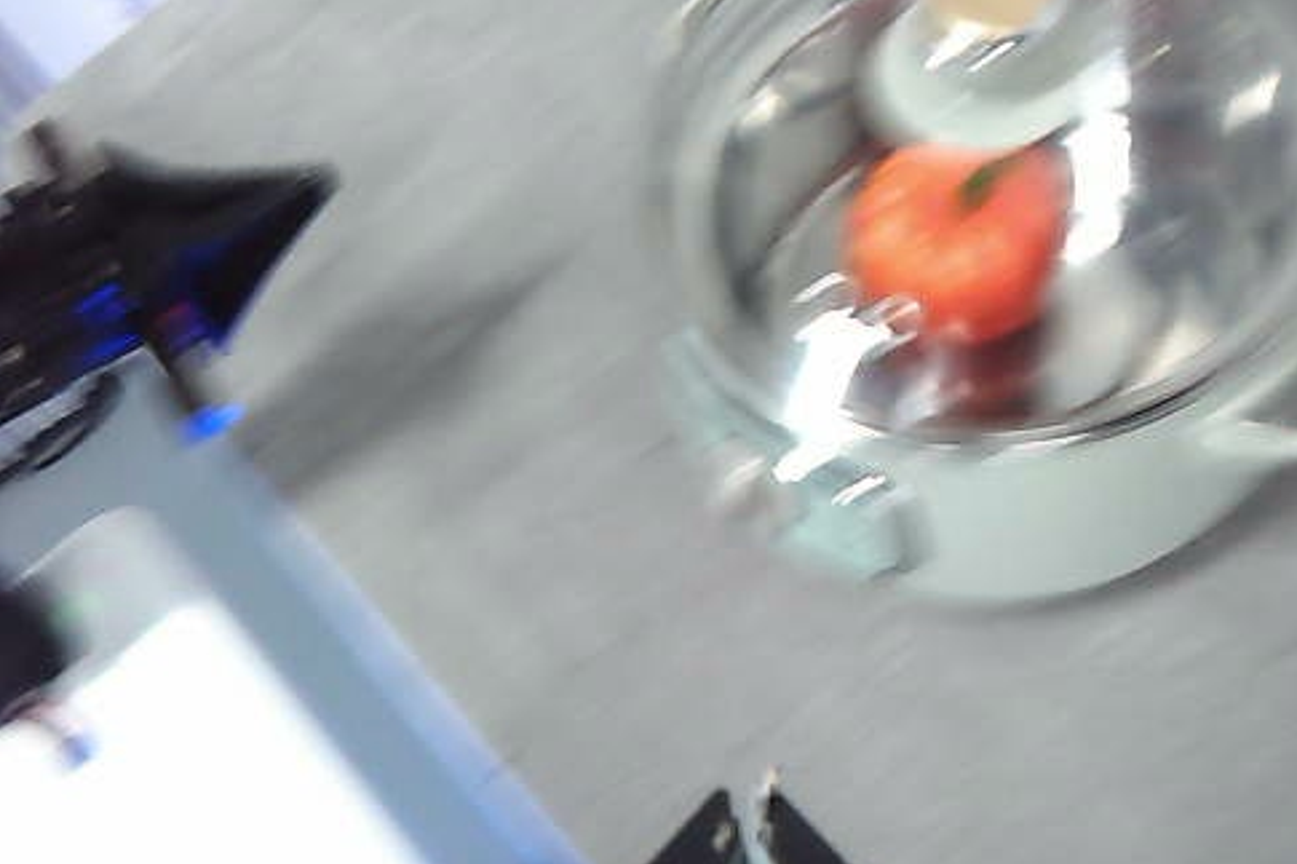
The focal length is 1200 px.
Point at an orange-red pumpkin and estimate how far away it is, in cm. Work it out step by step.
Position in the image: (953, 239)
Endpoints: (843, 246), (1063, 246)
Size in the image = 1063 - 843 = 220 px
Physical size ≈ 8.4 cm
Distance from the camera = focal length × physical size / size in the image = 1200 × 8.4 / 220 = 45.8 cm
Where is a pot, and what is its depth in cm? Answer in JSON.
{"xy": [1049, 525], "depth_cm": 40.7}
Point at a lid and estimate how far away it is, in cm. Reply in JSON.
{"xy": [1207, 111], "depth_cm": 46.0}
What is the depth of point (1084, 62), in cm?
37.7
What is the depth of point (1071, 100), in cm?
37.6
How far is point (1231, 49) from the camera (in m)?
0.44
